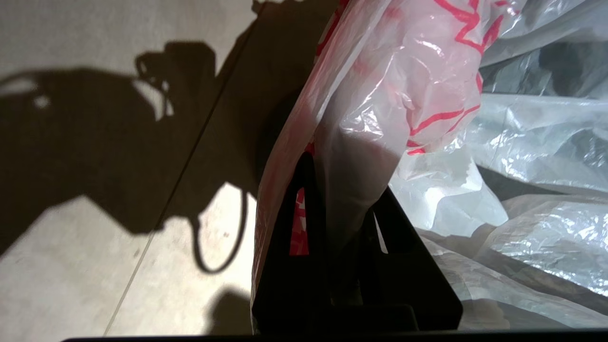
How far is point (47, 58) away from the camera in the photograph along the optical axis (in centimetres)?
32.2

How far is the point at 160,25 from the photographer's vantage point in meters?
0.348

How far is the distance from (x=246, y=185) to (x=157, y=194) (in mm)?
101

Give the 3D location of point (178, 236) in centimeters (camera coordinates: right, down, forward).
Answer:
(-15.0, 7.4, 37.0)

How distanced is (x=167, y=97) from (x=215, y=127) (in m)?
0.062

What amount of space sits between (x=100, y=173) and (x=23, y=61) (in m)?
0.132

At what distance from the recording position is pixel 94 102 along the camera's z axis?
0.336 m

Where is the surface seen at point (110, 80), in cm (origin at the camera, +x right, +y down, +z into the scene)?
(-21.1, -10.3, 33.9)

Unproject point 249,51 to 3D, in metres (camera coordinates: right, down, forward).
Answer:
(-0.066, -0.148, 0.375)

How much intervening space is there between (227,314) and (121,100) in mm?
288

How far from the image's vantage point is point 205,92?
365 millimetres

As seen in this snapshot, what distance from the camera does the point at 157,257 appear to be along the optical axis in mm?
366

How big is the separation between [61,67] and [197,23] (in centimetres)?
15.0

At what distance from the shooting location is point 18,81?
0.318m

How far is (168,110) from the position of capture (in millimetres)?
355

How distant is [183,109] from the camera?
0.359m

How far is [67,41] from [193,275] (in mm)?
292

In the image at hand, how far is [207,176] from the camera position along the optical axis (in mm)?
371
